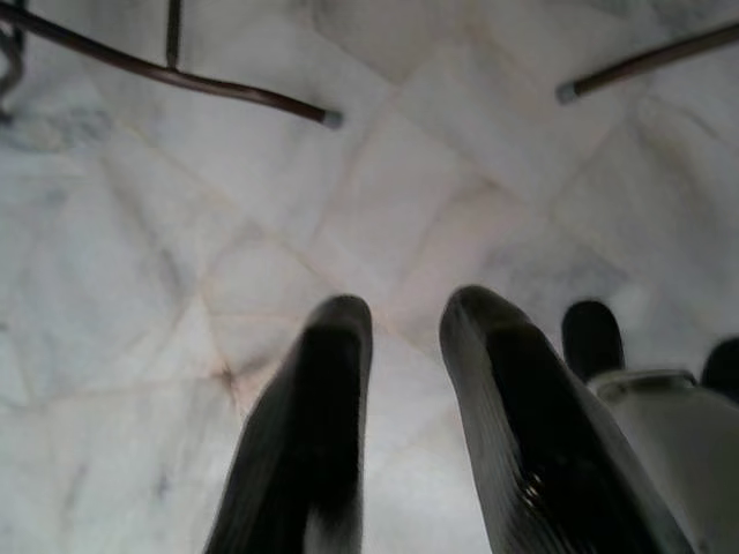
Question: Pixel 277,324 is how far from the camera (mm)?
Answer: The depth is 739 mm.

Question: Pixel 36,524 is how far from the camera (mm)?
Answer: The depth is 852 mm.

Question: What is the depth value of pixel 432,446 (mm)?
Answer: 675 mm from the camera.

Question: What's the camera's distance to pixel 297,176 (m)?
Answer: Looks like 0.743 m.

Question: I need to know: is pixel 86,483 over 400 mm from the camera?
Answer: Yes

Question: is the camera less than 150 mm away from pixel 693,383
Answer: No

